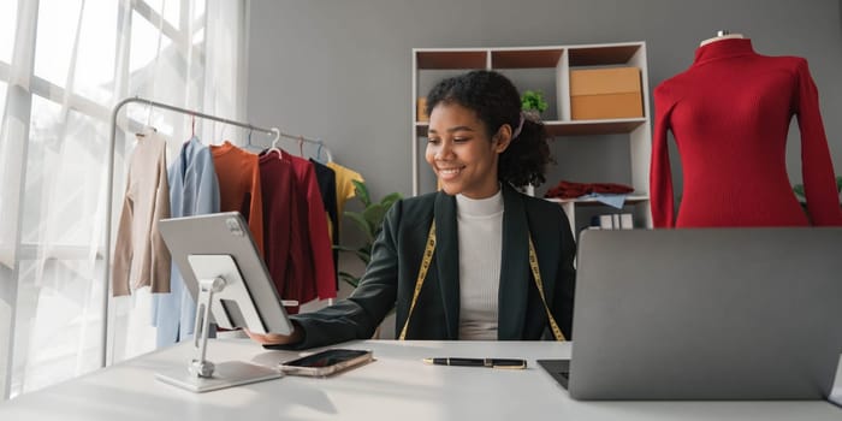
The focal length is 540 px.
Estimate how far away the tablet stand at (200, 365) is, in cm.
86.1
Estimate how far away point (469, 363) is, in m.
0.88
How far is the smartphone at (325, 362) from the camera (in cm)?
86.6
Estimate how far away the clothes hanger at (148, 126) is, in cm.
217.0
